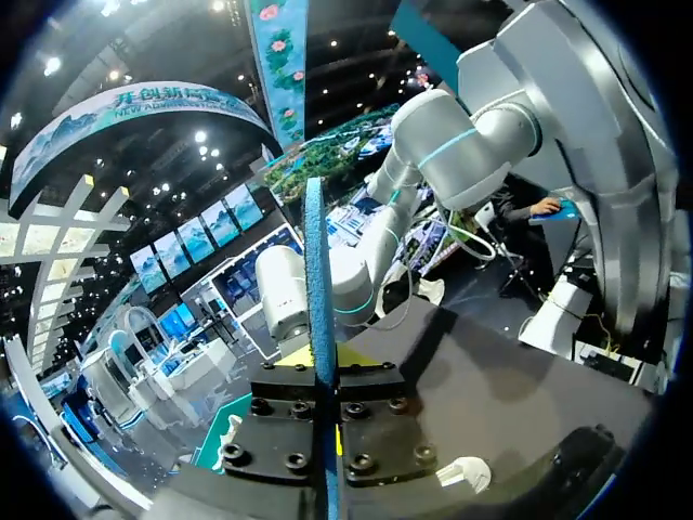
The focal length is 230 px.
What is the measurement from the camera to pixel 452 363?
1.621ft

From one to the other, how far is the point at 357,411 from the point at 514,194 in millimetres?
1449

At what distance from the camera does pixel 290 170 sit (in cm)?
217.0

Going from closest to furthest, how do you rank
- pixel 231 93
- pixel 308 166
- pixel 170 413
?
pixel 308 166
pixel 170 413
pixel 231 93

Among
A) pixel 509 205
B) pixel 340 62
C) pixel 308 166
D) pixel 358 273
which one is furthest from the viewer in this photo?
pixel 340 62

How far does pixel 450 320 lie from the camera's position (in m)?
0.662

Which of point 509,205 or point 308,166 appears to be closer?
point 509,205

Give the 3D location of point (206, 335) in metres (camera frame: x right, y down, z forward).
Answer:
(-3.368, 1.934, 4.916)

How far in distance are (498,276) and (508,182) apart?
1163 millimetres

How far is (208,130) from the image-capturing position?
3.714m

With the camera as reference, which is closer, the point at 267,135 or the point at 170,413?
the point at 170,413

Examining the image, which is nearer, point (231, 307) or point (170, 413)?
point (170, 413)

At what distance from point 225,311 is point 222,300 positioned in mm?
314

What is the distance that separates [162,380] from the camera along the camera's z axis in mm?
3173

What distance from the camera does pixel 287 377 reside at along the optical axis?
0.078 metres

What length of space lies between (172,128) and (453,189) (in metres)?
4.956

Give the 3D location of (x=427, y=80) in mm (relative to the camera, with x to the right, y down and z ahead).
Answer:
(2661, -5367, 4953)

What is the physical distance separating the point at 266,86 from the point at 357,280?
472.4cm

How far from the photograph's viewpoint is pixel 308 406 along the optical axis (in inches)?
2.63

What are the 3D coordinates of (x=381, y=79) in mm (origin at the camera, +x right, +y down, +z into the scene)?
(1192, -4974, 4837)

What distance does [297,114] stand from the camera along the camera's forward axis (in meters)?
4.550

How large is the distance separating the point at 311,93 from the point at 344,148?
3.653 meters

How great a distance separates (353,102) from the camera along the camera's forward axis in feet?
17.560
